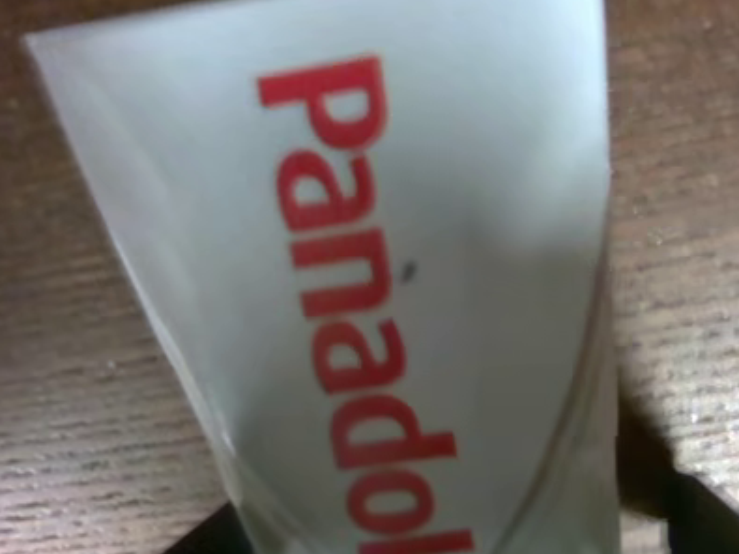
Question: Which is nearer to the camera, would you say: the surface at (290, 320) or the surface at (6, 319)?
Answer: The surface at (290, 320)

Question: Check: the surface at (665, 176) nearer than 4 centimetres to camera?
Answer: No

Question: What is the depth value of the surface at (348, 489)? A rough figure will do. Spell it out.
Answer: Seven centimetres

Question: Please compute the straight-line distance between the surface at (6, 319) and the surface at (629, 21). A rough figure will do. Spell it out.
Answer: Ten centimetres

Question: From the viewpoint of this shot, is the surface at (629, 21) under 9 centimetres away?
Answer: Yes

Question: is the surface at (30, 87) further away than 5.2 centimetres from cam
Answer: Yes

